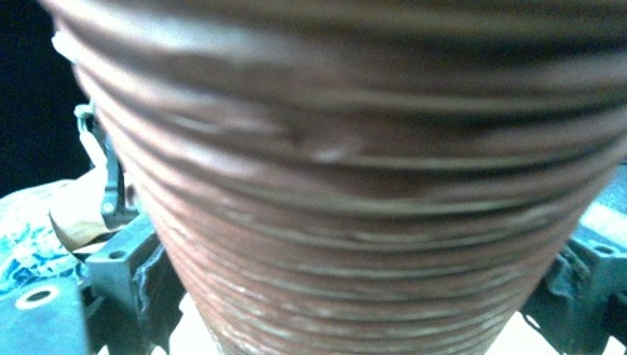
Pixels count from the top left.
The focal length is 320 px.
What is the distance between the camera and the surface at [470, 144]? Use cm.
3.8 cm
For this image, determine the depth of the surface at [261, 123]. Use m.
0.038 m
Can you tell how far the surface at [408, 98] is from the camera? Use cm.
3.5 cm
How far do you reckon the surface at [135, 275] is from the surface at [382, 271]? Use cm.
4.6 cm
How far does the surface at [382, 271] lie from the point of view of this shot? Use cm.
4.7 cm
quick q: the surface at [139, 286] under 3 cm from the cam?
no
